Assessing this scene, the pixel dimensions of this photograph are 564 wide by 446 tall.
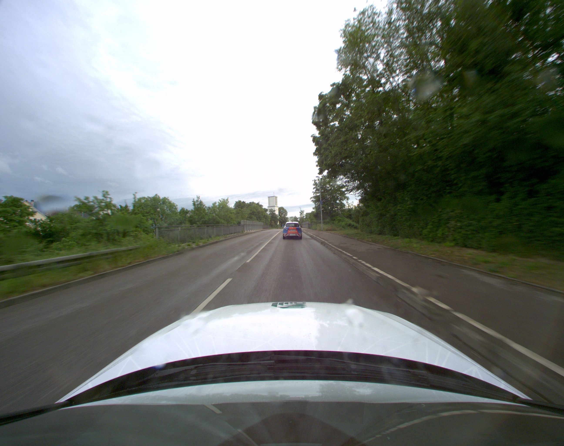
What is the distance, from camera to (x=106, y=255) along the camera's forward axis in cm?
703

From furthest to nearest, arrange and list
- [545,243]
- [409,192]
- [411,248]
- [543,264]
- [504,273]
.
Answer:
1. [409,192]
2. [411,248]
3. [545,243]
4. [543,264]
5. [504,273]

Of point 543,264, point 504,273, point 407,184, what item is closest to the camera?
point 504,273

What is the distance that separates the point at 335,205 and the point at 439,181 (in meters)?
29.2

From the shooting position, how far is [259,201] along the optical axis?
79.5m

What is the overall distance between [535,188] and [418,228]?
5045mm

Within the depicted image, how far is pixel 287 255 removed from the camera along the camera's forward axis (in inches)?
368

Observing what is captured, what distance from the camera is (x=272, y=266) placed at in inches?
284

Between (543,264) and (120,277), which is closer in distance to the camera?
(543,264)

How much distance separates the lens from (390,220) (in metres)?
13.1

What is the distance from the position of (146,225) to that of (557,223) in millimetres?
16300

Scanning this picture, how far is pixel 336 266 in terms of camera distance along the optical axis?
7.14 m

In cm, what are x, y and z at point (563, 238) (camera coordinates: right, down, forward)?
(661, 39, 504)

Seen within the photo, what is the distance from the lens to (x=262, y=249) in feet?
38.7

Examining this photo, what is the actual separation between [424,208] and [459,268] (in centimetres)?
570

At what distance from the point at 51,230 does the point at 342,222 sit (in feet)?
145

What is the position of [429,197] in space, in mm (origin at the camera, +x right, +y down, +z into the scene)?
(7150, -1199, 10534)

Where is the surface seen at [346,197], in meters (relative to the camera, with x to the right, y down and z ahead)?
(11.72, -4.60, 40.72)

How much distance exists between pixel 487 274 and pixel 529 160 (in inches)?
128

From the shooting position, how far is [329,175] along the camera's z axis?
17944 mm

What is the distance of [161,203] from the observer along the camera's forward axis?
4001cm

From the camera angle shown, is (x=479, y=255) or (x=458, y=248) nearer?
(x=479, y=255)

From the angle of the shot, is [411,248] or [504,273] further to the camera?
[411,248]
